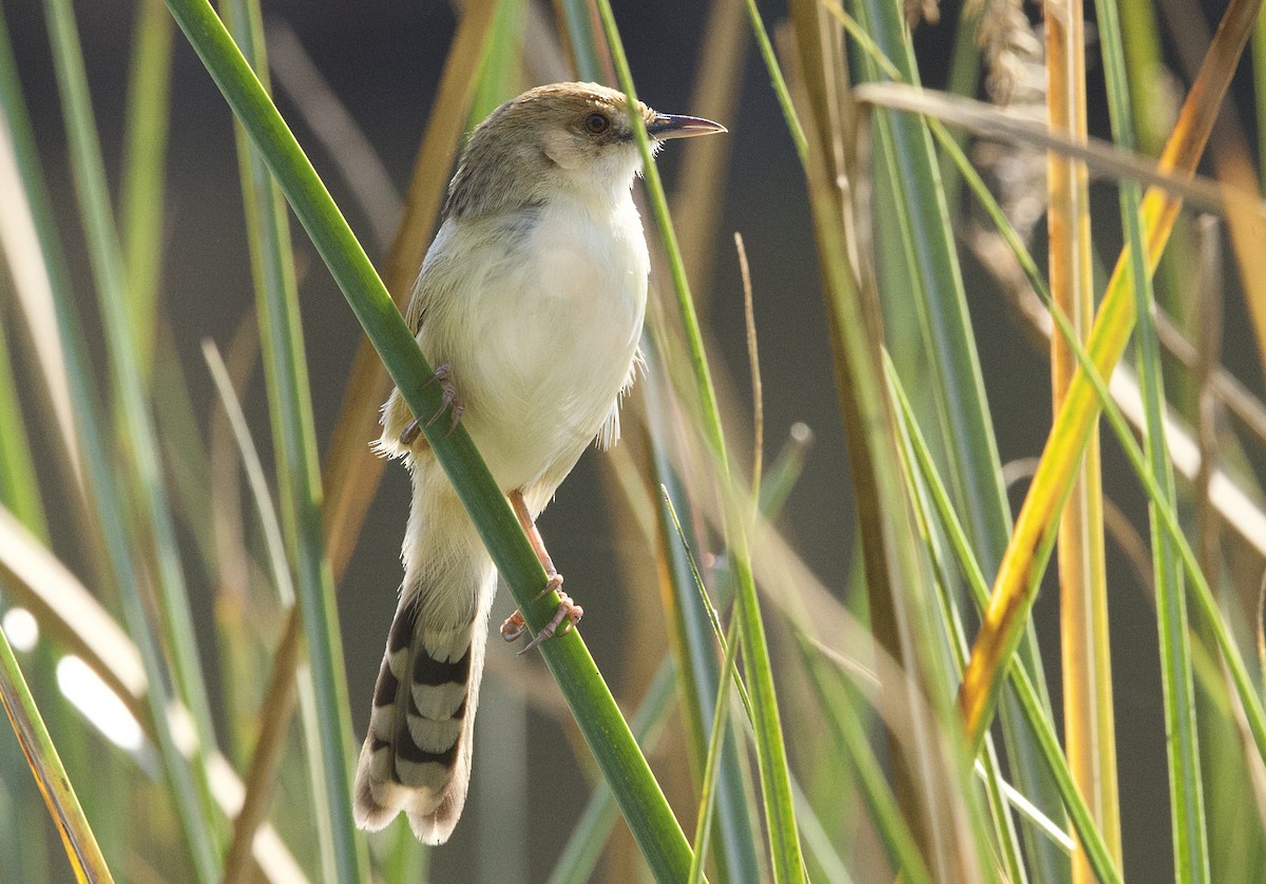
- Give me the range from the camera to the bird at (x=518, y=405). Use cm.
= 29.0
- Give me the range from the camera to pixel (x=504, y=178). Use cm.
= 30.2
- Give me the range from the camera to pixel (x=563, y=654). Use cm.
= 21.6
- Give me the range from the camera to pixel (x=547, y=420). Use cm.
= 29.5
